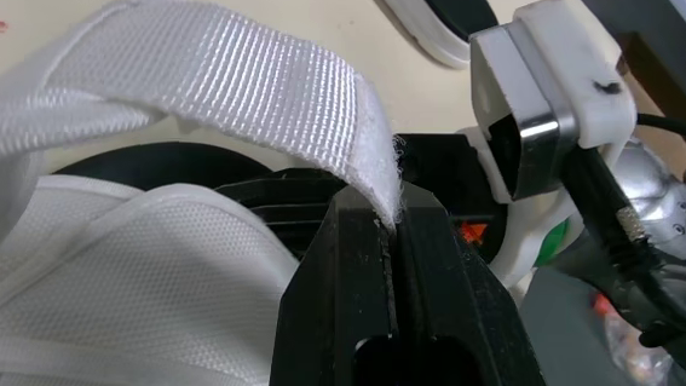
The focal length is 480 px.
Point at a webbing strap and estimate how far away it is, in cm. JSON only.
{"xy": [224, 73], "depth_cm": 7.0}
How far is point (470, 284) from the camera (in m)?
0.064
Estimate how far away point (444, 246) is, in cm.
7.0
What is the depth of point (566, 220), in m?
0.172
